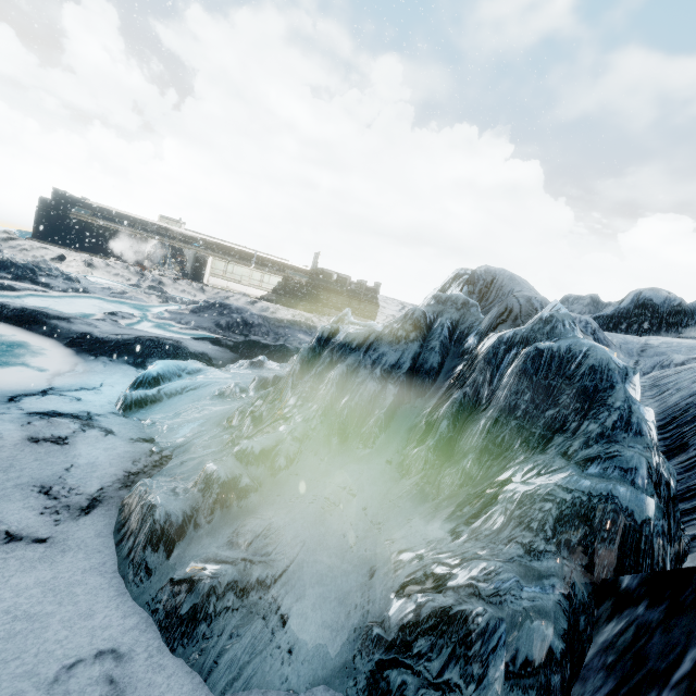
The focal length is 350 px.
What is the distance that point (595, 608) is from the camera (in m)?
2.51

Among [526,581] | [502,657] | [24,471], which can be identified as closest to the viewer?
[502,657]

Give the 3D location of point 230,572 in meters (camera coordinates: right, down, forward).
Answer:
(-1.17, 2.23, 3.45)

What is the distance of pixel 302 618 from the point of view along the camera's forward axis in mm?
3176

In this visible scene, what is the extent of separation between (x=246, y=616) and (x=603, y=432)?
3719 mm

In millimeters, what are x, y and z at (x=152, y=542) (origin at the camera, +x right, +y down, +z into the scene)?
(-2175, 2163, 3877)

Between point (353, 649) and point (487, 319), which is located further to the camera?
point (487, 319)

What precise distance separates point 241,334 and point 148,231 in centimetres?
2746

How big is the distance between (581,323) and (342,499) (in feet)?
24.7

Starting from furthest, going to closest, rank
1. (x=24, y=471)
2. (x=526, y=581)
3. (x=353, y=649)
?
(x=24, y=471)
(x=353, y=649)
(x=526, y=581)

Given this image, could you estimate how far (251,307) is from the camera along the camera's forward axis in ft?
103

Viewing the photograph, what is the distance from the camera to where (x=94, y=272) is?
1053 inches

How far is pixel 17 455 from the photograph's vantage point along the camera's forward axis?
511 centimetres

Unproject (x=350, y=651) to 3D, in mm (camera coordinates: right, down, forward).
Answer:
(23, 2576, 2949)

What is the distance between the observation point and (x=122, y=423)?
683 cm

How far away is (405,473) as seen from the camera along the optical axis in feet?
14.0

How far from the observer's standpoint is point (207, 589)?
3.39 meters

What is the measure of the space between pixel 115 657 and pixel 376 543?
257cm

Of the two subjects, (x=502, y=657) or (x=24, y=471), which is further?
(x=24, y=471)

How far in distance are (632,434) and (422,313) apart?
339cm

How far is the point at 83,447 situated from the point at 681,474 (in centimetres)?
829

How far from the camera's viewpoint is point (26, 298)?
15.6 meters

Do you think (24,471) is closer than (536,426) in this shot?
No
